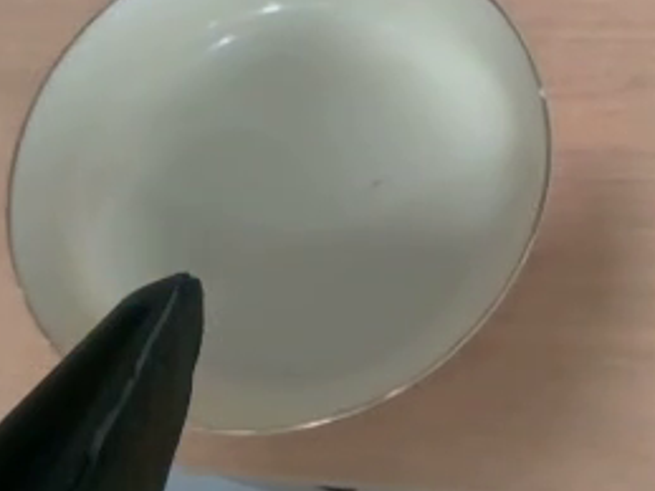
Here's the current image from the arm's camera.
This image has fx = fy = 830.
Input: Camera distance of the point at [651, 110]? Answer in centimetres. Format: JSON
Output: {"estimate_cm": 26.9}
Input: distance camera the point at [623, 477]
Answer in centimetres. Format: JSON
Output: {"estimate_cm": 22.3}
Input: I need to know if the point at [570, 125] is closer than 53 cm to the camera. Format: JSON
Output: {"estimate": true}
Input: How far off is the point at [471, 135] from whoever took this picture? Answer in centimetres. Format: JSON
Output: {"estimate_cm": 27.6}
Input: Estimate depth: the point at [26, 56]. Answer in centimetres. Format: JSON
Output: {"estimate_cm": 34.1}
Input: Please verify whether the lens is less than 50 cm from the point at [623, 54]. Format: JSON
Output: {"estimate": true}
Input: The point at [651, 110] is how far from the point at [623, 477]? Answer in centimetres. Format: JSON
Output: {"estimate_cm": 12.3}
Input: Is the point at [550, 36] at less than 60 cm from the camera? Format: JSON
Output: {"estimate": true}
